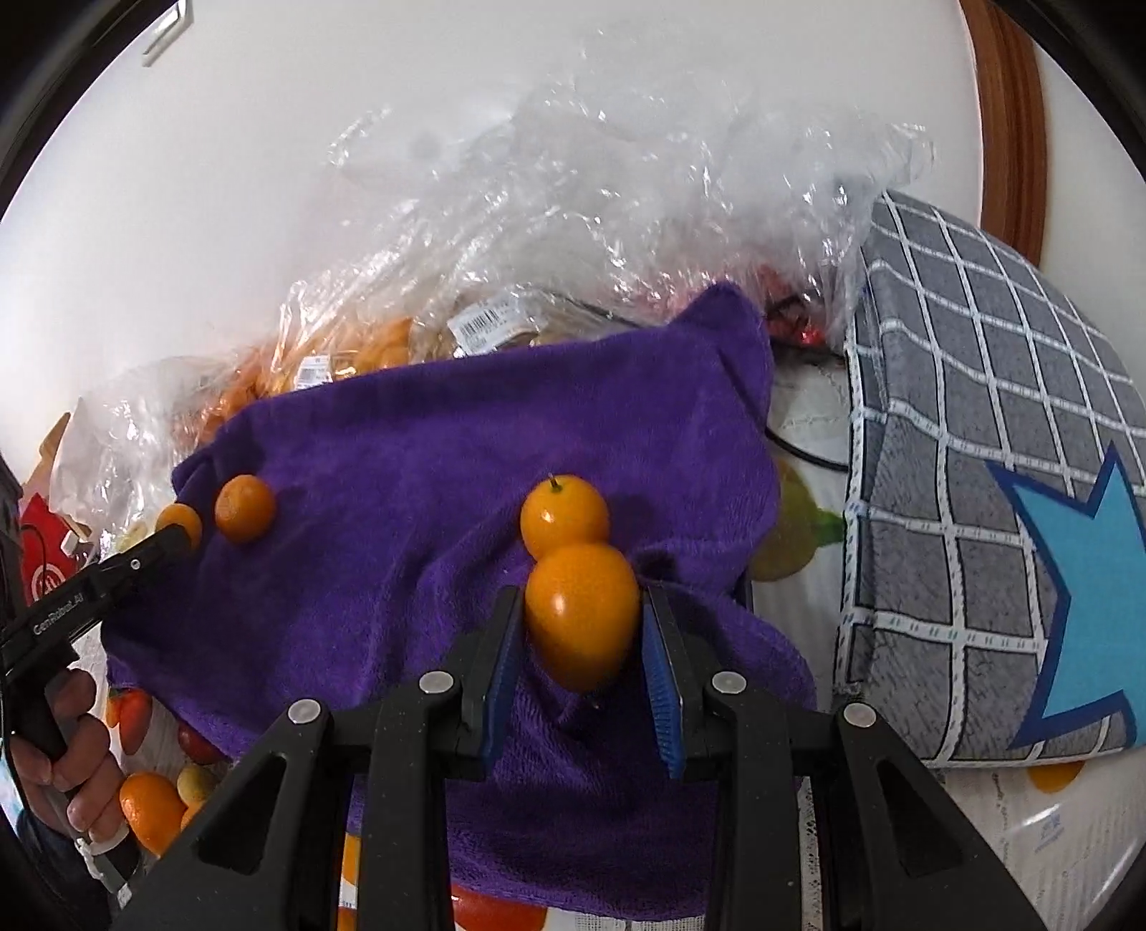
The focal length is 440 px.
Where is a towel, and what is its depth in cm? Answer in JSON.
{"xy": [402, 501], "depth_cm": 20.2}
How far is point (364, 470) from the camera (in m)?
0.23
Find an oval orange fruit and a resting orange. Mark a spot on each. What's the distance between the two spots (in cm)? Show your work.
Oval orange fruit: at (582, 615), depth ≈ 10.1 cm
Resting orange: at (565, 515), depth ≈ 14.3 cm
Offset in the image plane ≈ 2.2 cm
Depth offset = 14.3 − 10.1 = 4.2 cm
Distance = √(offset in the image plane² + depth offset²) = √(2.2² + 4.2²) = 4.7 cm
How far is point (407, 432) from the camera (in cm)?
24.1
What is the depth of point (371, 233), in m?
0.28
